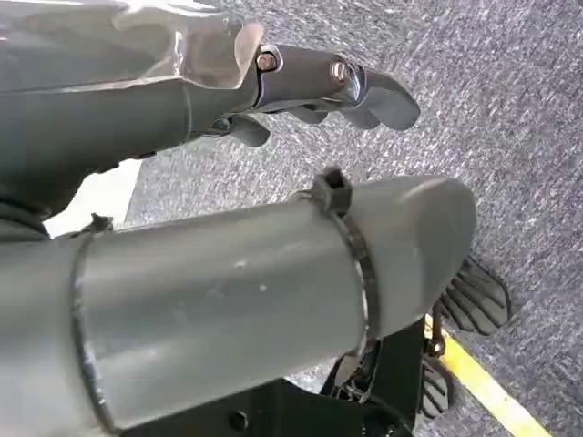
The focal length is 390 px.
**Question:** In this picture, how far from the camera is the surface at [375, 362] (millimeters)?
**Answer:** 327 mm

**Question:** In this picture, how far from the camera is the surface at [428, 164] (millimeters)?
**Answer:** 600 mm

**Question:** In this picture, how far from the camera is the surface at [474, 394] (millimeters)?
**Answer:** 573 mm

**Question:** In this picture, how far from the camera is the surface at [427, 61] (millimeters)?
**Answer:** 588 mm

**Question:** In this picture, how far from the camera is the surface at [577, 339] (millimeters)?
**Answer:** 478 mm

**Question:** In this picture, how far from the camera is the surface at [331, 147] (millimeters)?
**Answer:** 727 mm

**Question:** The surface at [331, 147] to the surface at [577, 339], how far (millimeters)?
**Answer:** 484 mm

**Question:** How far are the surface at [474, 394] and the surface at [120, 215] from each other (millimeters)?
**Answer:** 1129 mm

